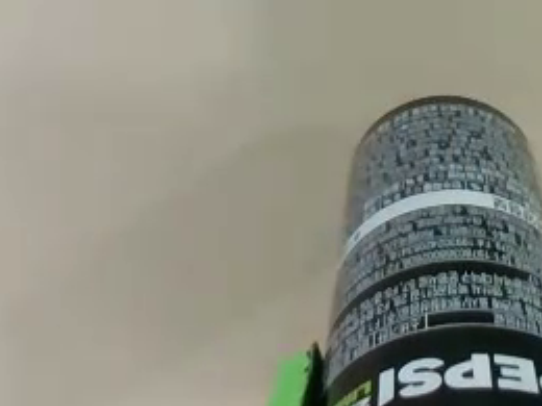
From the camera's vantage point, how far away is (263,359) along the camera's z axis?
0.994ft

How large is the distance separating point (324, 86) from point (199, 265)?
0.278 ft

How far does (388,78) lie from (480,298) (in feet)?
0.444

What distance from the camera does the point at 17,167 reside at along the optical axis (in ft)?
0.911

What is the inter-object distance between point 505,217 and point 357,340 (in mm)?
43

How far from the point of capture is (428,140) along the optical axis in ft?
0.600

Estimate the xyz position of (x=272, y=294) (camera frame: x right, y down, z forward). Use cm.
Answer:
(0.0, 3.5, 29.0)

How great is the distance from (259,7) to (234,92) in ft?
0.102

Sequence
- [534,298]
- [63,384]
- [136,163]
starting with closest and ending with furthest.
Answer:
1. [534,298]
2. [136,163]
3. [63,384]

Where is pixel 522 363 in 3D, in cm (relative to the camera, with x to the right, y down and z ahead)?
(4.0, 2.7, 11.6)

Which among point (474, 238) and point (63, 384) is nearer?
point (474, 238)

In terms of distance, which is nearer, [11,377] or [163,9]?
[163,9]

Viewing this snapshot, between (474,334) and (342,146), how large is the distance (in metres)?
0.147

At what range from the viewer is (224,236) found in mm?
281

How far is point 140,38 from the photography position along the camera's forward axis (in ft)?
0.831

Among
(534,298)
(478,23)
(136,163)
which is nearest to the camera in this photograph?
(534,298)

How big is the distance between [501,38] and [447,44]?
0.062 feet

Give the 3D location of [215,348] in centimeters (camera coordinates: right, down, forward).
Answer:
(-2.4, 5.9, 30.3)

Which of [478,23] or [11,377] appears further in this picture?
[11,377]

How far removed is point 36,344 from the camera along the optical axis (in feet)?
1.023

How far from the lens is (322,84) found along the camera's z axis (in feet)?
0.833

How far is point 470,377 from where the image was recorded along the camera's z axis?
0.375 ft

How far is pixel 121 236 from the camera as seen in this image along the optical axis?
0.285m
